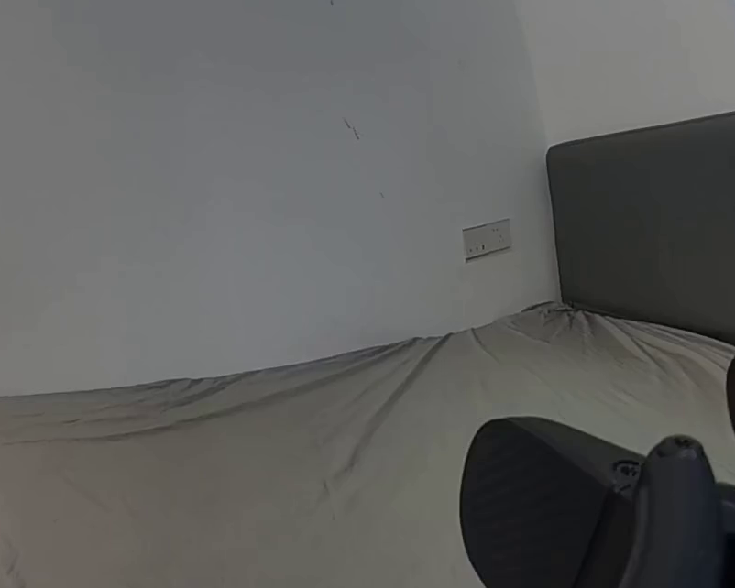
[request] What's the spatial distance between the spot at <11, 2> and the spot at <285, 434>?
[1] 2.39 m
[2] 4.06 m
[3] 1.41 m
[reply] 3
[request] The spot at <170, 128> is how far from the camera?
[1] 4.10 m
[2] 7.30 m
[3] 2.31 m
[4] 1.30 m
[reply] 4
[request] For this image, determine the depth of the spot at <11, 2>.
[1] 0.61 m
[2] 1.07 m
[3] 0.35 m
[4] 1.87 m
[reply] 2
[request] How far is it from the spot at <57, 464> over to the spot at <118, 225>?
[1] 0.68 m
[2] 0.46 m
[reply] 1
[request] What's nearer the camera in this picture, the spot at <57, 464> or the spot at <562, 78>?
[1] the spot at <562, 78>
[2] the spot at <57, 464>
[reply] 2
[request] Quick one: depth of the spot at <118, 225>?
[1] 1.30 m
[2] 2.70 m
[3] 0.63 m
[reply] 1
